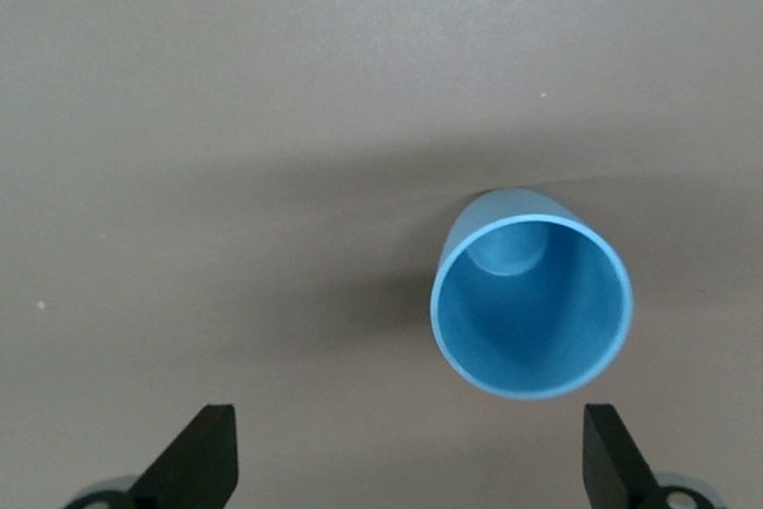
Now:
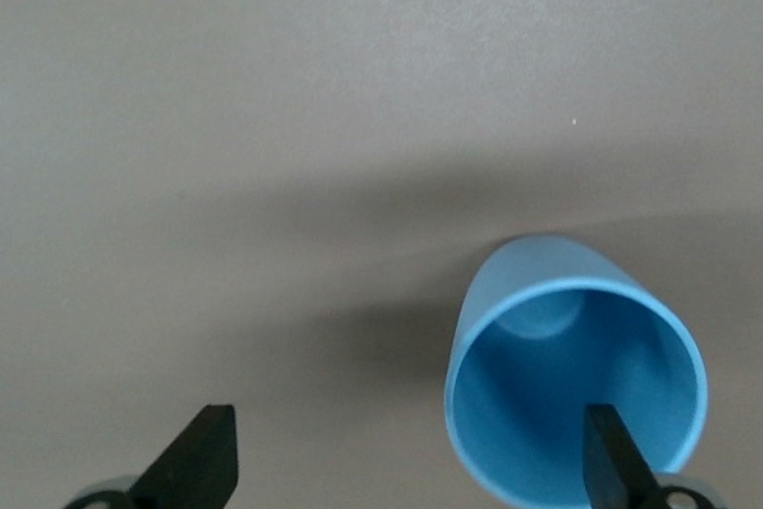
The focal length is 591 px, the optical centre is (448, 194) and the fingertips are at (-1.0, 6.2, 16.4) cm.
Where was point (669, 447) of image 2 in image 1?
[598, 350]
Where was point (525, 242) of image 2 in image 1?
[497, 196]
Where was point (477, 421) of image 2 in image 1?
[457, 331]
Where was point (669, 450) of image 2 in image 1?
[598, 352]
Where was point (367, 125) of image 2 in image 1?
[368, 92]
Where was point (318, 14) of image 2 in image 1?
out of view
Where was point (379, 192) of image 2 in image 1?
[375, 151]
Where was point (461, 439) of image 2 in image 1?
[443, 340]
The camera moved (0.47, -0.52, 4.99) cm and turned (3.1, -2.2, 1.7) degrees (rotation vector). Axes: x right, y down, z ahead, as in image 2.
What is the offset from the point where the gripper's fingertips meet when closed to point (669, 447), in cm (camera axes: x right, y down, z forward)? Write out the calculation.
Same point in image 1: (598, 350)
Lens distortion: small
Corrected for the turn = (598, 350) rotated by (-3.1, 2.2, -1.7) degrees = (630, 382)
Parallax in y = 382 - 447 = -65 px
Pixels from centre = 382 - 194 = 188 px
Depth = (focal length · move down - pixels from centre · move ahead) / parallax = (591 · (-0.52) - 188 · 4.99) / (-65) = (-307.32 - 938.12) / (-65) = -1245.44 / (-65) = 19.2 cm
Right of the camera = (x - centre x) · depth / focal length = (669 - 448) · 19.2 / 591 = 7.2 cm
Down from the camera = (y - centre y) · depth / focal length = (447 - 194) · 19.2 / 591 = 8.2 cm
Offset = (right, down, depth) - fingertips = (7.2, 8.2, 19.2) - (-1.0, 6.2, 16.4) = (8.2, 2.0, 2.8) cm
If I closed now, would that point be between the fingertips? no
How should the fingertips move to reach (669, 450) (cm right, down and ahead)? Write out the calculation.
Same point in image 1: (598, 352)
Lens distortion: small
Corrected for the turn = (598, 352) rotated by (-3.1, 2.2, -1.7) degrees = (630, 384)
Parallax in y = 384 - 450 = -66 px
Pixels from centre = 384 - 194 = 190 px
Depth = (focal length · move down - pixels from centre · move ahead) / parallax = (591 · (-0.52) - 190 · 4.99) / (-66) = (-307.32 - 948.1) / (-66) = -1255.42 / (-66) = 19.0 cm
Right of the camera = (x - centre x) · depth / focal length = (669 - 448) · 19.0 / 591 = 7.1 cm
Down from the camera = (y - centre y) · depth / focal length = (450 - 194) · 19.0 / 591 = 8.2 cm
Offset = (right, down, depth) - fingertips = (7.1, 8.2, 19.0) - (-1.0, 6.2, 16.4) = (8.1, 2.0, 2.6) cm
If I closed now, would that point be between the fingertips? no
